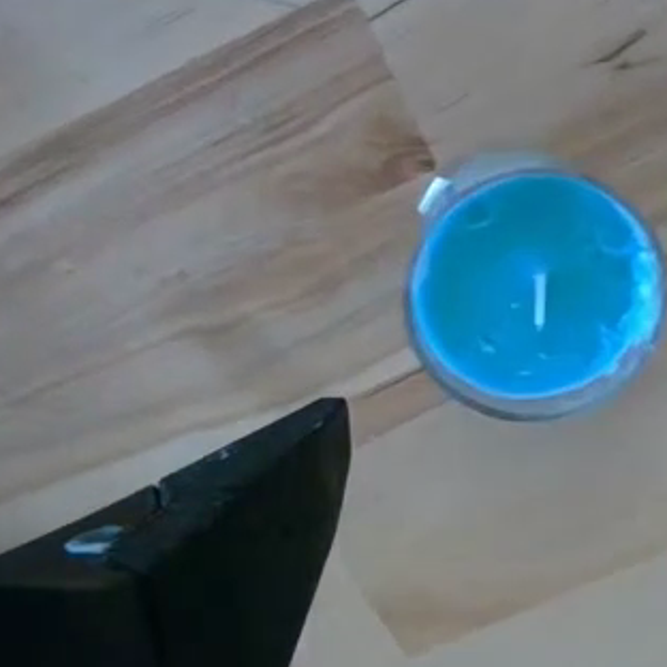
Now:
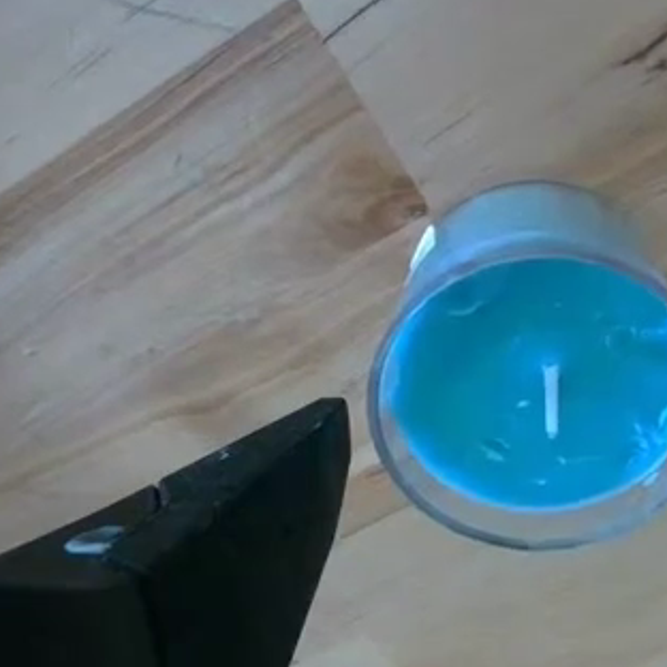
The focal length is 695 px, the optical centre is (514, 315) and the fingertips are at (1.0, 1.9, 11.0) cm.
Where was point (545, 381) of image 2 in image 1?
[535, 286]
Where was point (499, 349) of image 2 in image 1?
[503, 257]
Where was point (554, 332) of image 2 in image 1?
[546, 245]
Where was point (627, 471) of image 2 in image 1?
[592, 366]
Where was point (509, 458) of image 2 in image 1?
[502, 351]
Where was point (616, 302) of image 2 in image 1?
[595, 223]
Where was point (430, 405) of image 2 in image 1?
[446, 300]
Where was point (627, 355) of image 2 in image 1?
[598, 267]
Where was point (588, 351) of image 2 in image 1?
[570, 262]
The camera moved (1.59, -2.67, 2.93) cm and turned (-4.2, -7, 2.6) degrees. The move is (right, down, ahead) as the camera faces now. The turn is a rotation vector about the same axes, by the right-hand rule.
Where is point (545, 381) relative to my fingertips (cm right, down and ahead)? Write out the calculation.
Match in image 1: (535, 286)
Lens distortion: small
Corrected for the turn = (535, 286) rotated by (4.2, 7, -2.6) degrees = (619, 231)
Shift in y = 231 - 381 = -150 px
Pixels from centre = 231 - 315 = -84 px
Depth = (focal length · move down - pixels from centre · move ahead) / shift = (695 · (-2.67) - (-84) · 2.93) / (-150) = (-1855.65 - (-246.12)) / (-150) = -1609.53 / (-150) = 10.7 cm
Right of the camera = (x - centre x) · depth / focal length = (545 - 514) · 10.7 / 695 = 0.5 cm
Down from the camera = (y - centre y) · depth / focal length = (381 - 315) · 10.7 / 695 = 1.0 cm
From the fingertips = (right, down, depth) - fingertips = (0.5, 1.0, 10.7) - (1.0, 1.9, 11.0) = (-0.5, -0.9, -0.3) cm
Between the fingers? yes
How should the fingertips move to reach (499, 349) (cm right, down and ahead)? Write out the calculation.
Match in image 1: (503, 257)
Lens distortion: small
Corrected for the turn = (503, 257) rotated by (4.2, 7, -2.6) degrees = (585, 203)
Shift in y = 203 - 349 = -146 px
Pixels from centre = 203 - 315 = -112 px
Depth = (focal length · move down - pixels from centre · move ahead) / shift = (695 · (-2.67) - (-112) · 2.93) / (-146) = (-1855.65 - (-328.16)) / (-146) = -1527.49 / (-146) = 10.5 cm
Right of the camera = (x - centre x) · depth / focal length = (499 - 514) · 10.5 / 695 = -0.2 cm
Down from the camera = (y - centre y) · depth / focal length = (349 - 315) · 10.5 / 695 = 0.5 cm
From the fingertips = (right, down, depth) - fingertips = (-0.2, 0.5, 10.5) - (1.0, 1.9, 11.0) = (-1.2, -1.4, -0.5) cm
Between the fingers? maybe
